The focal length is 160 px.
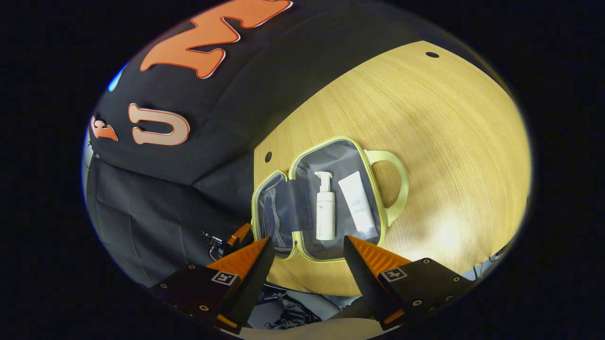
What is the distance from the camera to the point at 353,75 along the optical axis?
1.413ft

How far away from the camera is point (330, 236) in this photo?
0.33 metres

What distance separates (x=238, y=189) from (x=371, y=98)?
0.89 metres

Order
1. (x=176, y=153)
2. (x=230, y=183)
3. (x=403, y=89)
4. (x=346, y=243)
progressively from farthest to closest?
(x=230, y=183) > (x=176, y=153) > (x=403, y=89) > (x=346, y=243)

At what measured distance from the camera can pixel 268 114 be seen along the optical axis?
563 millimetres

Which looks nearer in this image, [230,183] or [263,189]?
[263,189]

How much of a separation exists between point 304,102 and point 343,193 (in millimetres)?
475

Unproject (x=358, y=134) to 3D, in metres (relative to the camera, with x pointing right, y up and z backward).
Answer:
(0.152, 0.122, -0.384)

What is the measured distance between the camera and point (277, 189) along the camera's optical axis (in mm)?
518

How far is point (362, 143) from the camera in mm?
368

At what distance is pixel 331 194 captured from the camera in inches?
14.07

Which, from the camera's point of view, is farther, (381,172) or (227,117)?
(227,117)

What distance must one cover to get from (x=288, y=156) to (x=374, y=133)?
33.6 cm

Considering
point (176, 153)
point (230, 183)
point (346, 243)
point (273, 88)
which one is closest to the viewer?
point (346, 243)

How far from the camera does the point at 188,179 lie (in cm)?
70.7

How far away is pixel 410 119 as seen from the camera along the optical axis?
0.28 metres

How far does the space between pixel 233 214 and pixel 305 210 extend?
2.187 feet

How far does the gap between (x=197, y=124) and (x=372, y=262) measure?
0.65 meters

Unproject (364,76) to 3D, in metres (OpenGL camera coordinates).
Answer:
(0.217, 0.392, -0.396)

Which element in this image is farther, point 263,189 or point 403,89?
point 263,189

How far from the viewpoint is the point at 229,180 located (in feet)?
2.81

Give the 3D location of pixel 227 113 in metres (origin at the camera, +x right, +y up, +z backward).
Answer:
(-0.281, 0.258, -0.473)

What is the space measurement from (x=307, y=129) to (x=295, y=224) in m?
0.38
